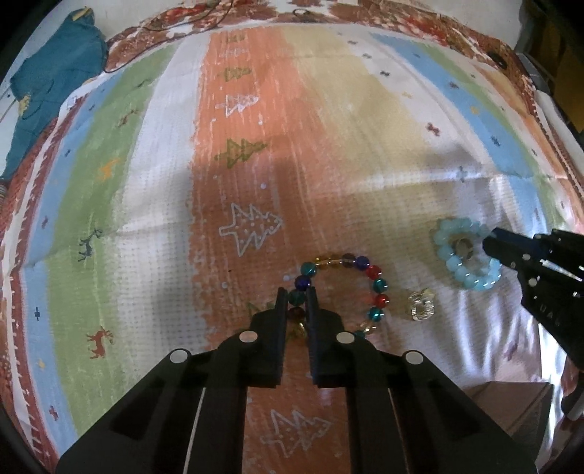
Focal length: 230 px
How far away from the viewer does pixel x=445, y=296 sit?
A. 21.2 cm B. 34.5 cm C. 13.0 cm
C
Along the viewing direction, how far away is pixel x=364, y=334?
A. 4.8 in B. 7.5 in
A
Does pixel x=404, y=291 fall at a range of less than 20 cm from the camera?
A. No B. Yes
B
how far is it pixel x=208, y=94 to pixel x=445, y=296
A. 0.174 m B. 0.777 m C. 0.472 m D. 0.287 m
D
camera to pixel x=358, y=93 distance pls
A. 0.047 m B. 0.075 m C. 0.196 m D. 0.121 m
C
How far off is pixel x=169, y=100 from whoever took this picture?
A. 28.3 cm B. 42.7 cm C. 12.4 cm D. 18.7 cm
D
